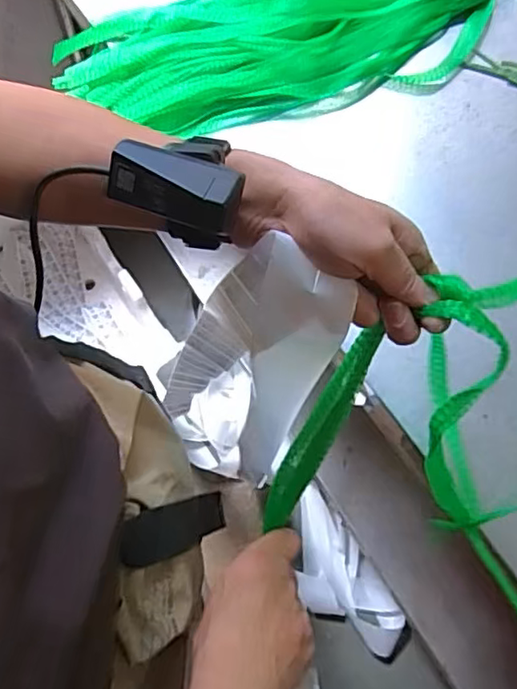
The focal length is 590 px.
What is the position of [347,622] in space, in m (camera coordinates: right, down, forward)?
(0.163, 0.495, 1.283)

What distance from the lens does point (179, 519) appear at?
1.453 feet

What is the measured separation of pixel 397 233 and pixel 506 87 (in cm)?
53.5

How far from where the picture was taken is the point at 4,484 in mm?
252

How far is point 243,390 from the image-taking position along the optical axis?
1.39m

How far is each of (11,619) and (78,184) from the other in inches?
7.89

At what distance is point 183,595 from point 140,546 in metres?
0.05

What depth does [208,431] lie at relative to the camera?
1.38 meters

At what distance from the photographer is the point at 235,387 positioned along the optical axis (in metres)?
1.40

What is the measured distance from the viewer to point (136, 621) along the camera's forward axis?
1.302ft

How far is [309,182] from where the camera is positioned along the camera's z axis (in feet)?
1.02

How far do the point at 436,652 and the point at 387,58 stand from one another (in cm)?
92.4

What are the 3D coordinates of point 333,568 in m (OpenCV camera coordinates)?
(0.142, 0.413, 1.311)

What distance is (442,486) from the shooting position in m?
0.48

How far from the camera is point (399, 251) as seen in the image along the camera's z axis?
1.041 ft

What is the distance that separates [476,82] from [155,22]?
432mm

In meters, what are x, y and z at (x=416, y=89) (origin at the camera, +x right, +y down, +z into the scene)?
(0.202, -0.327, 0.714)
